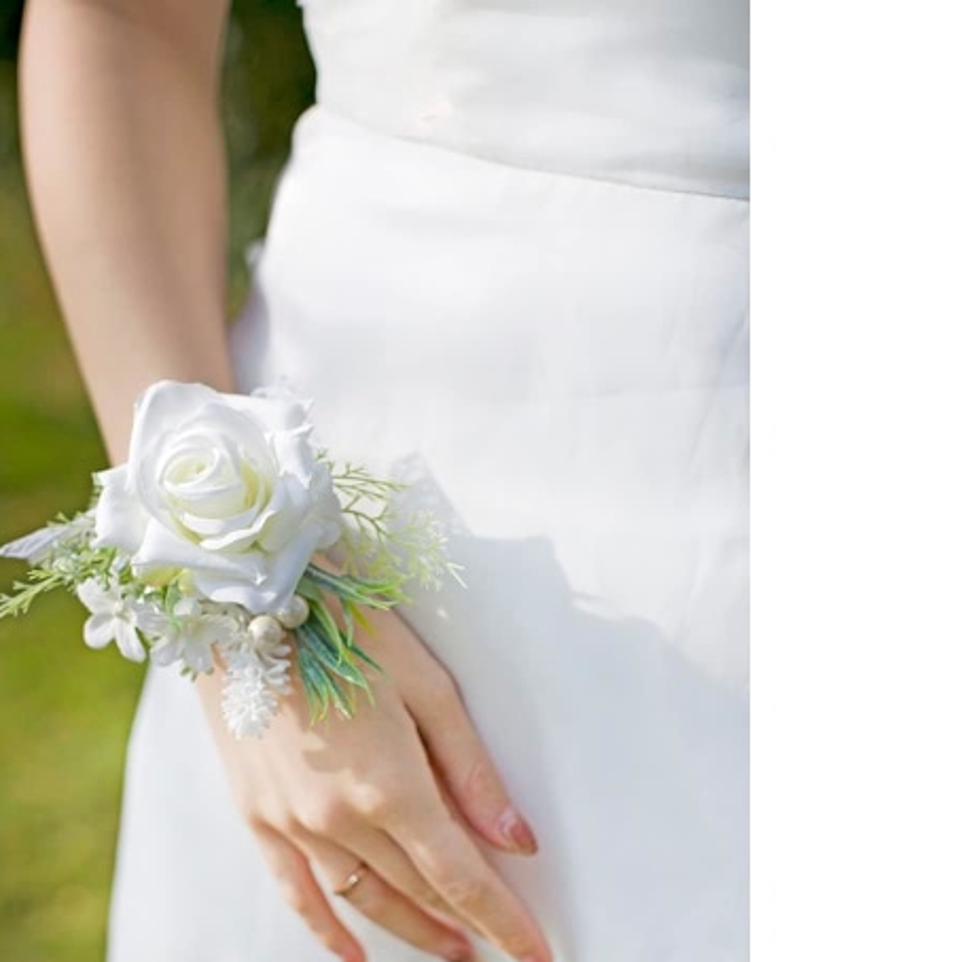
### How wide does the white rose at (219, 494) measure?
7 centimetres

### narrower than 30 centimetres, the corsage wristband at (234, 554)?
Yes

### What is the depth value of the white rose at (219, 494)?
86 centimetres

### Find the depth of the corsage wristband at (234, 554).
87 centimetres

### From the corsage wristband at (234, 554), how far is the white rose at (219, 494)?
2 centimetres

